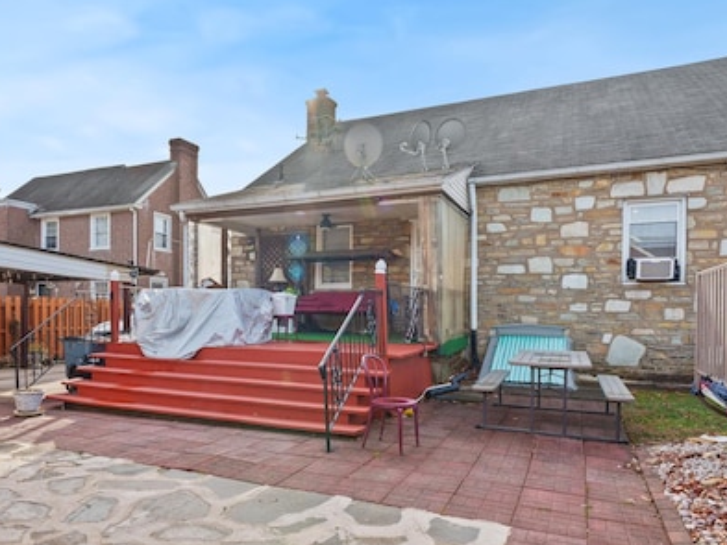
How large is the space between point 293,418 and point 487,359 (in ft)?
14.3

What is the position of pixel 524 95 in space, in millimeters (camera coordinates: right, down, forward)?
(3909, -4380, 13434)

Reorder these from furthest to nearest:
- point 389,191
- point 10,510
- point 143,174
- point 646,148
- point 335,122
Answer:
1. point 143,174
2. point 335,122
3. point 646,148
4. point 389,191
5. point 10,510

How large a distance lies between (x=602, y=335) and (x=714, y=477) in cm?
549

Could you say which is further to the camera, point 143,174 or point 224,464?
point 143,174

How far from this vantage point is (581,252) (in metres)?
9.90

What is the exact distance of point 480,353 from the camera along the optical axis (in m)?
10.2

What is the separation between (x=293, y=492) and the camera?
12.8 ft

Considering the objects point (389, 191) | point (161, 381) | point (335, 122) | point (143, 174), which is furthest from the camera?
point (143, 174)

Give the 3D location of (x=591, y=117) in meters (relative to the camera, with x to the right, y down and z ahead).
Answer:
(4.74, -3.25, 11.57)

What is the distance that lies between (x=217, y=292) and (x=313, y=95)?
8607mm

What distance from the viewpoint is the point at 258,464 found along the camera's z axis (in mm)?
4573

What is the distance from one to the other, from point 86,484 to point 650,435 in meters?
6.17

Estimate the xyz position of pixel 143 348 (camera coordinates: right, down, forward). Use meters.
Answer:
(-3.65, 1.25, 7.73)

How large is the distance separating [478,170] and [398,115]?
4843mm

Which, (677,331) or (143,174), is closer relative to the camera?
(677,331)

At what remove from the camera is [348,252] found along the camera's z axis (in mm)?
10789

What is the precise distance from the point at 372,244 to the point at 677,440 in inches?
269

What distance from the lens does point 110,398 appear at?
6.88 metres

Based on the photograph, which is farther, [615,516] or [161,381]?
[161,381]

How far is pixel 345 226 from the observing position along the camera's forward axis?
450 inches

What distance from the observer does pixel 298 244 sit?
11.8 m

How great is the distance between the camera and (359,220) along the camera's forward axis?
11.3 m
